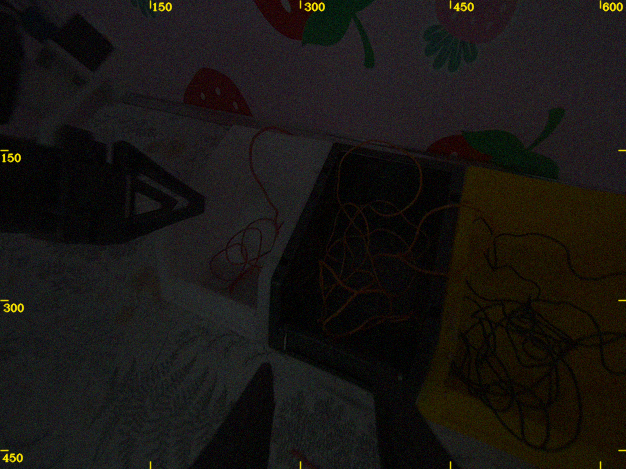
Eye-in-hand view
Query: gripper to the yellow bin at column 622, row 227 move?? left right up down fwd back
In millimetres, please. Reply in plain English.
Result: Shift 221 millimeters to the right, 1 millimeter up and 108 millimeters forward.
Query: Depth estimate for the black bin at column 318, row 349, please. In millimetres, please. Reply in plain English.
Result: The depth is 208 millimeters.
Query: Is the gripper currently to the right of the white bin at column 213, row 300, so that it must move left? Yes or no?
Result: Yes
